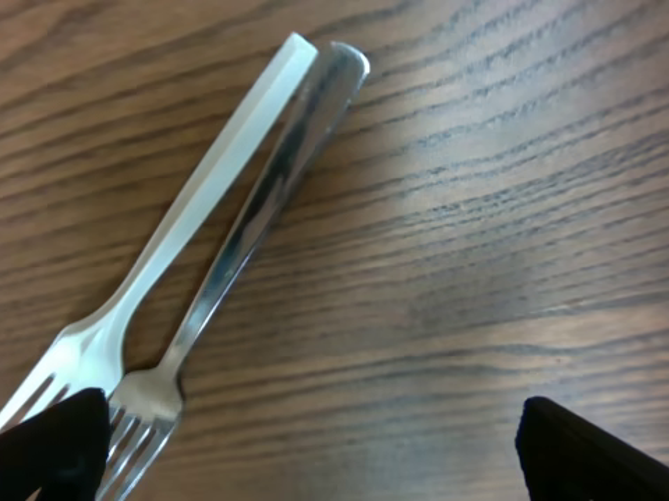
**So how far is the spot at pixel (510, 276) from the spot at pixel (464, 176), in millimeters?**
Roughly 34 mm

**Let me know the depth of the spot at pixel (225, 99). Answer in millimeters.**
Roughly 134 mm

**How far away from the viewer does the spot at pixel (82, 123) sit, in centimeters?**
Roughly 13.8 cm

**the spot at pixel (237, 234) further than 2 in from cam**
Yes

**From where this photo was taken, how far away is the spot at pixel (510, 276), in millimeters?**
Roughly 140 mm

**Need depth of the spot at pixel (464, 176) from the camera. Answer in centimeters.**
Roughly 13.4 cm

